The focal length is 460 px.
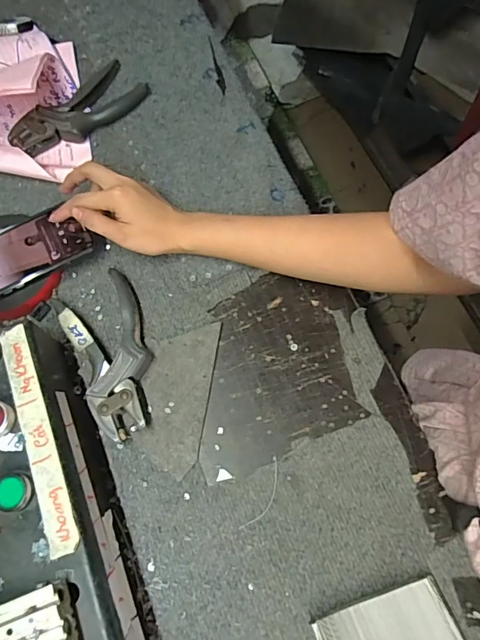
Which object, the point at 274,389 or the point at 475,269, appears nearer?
the point at 475,269

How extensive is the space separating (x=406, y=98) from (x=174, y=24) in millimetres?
726

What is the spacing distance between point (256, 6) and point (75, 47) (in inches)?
60.33

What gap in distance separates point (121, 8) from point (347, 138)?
4.092 feet

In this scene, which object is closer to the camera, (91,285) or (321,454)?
(321,454)

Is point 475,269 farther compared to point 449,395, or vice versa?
point 449,395

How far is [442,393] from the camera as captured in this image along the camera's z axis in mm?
457

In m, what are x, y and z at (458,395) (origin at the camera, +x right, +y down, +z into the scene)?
(0.194, 0.068, 0.433)

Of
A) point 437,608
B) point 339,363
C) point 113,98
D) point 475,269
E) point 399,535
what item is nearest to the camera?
point 475,269

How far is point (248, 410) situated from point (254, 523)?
0.332ft

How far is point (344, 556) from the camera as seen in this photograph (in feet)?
1.333

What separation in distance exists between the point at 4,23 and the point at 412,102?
90.2 cm

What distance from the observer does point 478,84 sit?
1000mm

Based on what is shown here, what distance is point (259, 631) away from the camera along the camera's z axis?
38.7 cm

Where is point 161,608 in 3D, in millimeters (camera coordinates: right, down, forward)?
(-68, 249, 392)

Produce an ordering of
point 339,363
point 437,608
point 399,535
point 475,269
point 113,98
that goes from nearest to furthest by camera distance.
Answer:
point 475,269 < point 437,608 < point 399,535 < point 339,363 < point 113,98

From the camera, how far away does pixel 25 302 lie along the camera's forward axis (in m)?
0.472

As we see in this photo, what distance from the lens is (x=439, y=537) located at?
1.341 feet

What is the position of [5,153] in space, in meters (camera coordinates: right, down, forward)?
(-0.274, -0.194, 0.516)

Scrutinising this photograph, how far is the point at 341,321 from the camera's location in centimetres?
47.8

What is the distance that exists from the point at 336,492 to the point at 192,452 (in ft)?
0.443

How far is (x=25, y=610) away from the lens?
299 mm

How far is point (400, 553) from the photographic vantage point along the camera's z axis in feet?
1.331
